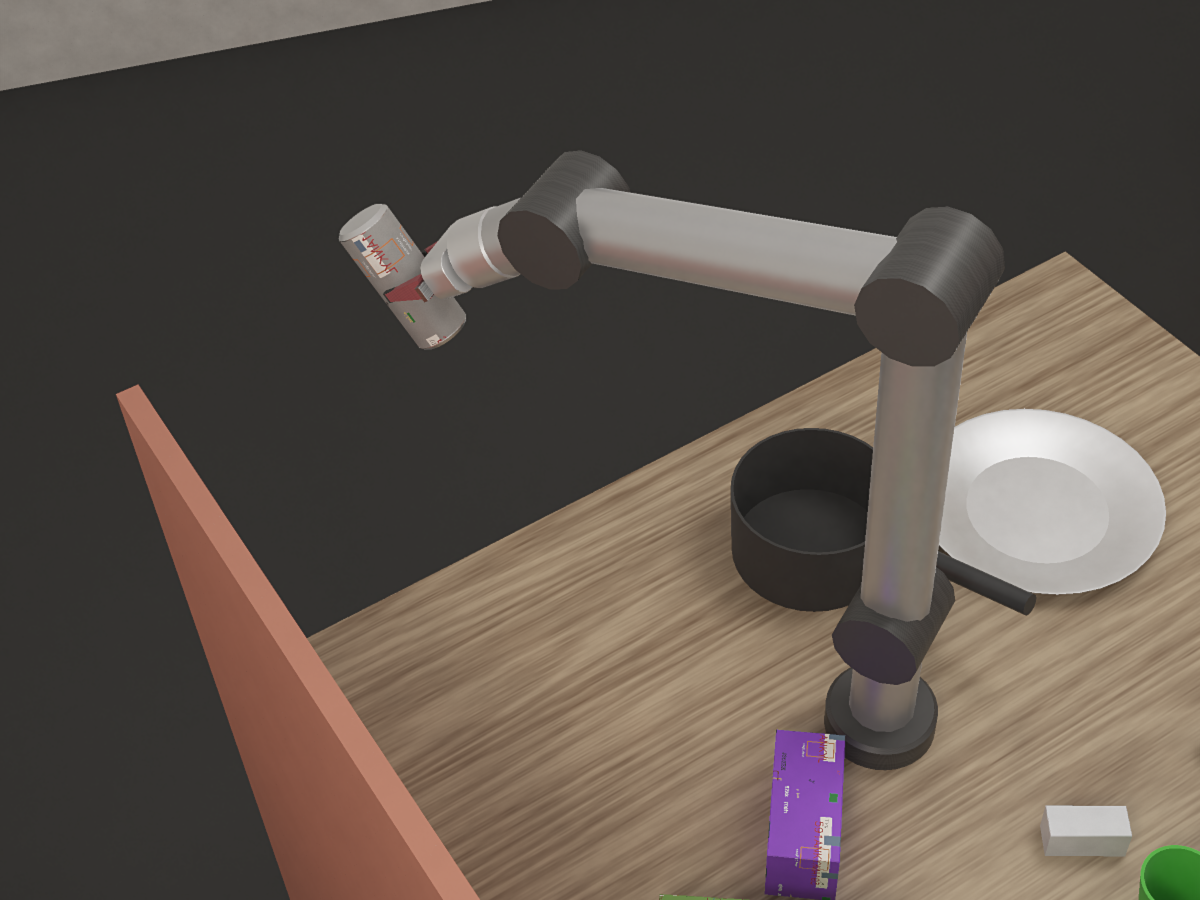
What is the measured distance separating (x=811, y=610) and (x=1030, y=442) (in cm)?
33.5

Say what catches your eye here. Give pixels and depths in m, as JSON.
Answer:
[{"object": "pot", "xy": [819, 514], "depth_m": 1.888}, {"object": "block", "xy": [1085, 831], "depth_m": 1.585}]

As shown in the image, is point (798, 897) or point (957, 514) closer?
point (798, 897)

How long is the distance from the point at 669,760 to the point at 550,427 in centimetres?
122.9

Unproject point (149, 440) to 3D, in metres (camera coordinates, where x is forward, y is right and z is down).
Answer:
(1.446, -0.367, -0.008)

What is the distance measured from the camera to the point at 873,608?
1542mm

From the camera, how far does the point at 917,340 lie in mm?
1277

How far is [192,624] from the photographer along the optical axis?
2627 mm

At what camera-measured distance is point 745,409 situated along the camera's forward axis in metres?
2.88

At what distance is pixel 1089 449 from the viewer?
192.3 centimetres

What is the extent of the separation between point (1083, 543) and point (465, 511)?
3.784ft

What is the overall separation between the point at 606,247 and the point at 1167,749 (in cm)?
73.7

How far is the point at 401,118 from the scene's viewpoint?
3.44 metres

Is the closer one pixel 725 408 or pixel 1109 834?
pixel 1109 834

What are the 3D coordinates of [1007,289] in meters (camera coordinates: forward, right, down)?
(2.117, 0.486, -0.191)

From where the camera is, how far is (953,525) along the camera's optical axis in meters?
1.86

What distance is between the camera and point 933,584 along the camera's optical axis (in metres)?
1.54

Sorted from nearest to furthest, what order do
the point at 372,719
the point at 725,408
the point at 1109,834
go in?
the point at 1109,834 < the point at 372,719 < the point at 725,408
